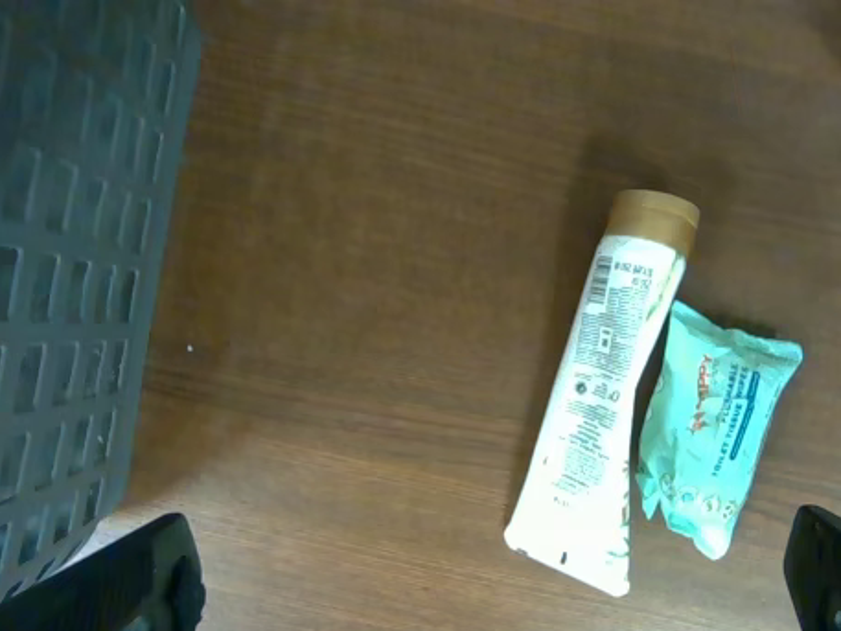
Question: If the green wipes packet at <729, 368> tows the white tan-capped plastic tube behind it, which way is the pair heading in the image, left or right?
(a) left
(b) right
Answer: (b)

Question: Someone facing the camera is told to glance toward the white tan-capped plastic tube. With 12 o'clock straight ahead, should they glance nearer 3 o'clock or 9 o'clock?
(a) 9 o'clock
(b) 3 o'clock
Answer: (a)

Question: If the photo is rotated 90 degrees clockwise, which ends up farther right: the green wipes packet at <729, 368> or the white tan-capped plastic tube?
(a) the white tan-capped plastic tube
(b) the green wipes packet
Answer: (b)

